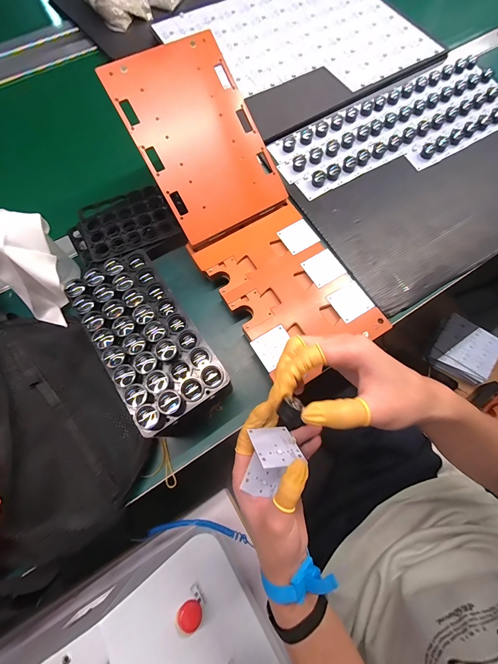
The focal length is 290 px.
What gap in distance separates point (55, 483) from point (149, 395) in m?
0.164

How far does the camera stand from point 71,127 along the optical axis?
689 mm

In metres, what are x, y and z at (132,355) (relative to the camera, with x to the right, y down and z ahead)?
(-0.118, 0.023, 0.295)

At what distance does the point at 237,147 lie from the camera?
1.301 ft

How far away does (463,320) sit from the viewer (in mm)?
912

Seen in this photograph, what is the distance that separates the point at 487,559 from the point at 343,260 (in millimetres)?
427

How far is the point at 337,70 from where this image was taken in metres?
0.548

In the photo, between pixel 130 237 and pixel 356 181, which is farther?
pixel 356 181

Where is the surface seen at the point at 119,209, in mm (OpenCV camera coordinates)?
(-191, -181, 432)

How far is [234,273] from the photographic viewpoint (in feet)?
1.311

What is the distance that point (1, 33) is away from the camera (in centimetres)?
85.3

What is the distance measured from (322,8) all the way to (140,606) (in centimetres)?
106.9

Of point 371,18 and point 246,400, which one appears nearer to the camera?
point 246,400

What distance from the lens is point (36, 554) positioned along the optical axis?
0.954 ft

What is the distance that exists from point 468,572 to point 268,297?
421mm

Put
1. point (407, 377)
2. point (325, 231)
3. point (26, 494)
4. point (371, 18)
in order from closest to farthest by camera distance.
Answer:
1. point (407, 377)
2. point (26, 494)
3. point (325, 231)
4. point (371, 18)

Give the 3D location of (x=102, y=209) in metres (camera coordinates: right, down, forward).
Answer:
(-0.219, -0.183, 0.437)

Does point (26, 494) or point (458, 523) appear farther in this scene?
point (458, 523)

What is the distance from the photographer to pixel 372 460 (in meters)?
0.467

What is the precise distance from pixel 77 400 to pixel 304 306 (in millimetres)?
315

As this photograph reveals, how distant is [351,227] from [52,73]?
2.337 ft

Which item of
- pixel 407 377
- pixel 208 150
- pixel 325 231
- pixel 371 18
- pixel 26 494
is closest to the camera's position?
pixel 407 377

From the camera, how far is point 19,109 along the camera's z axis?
63.1cm
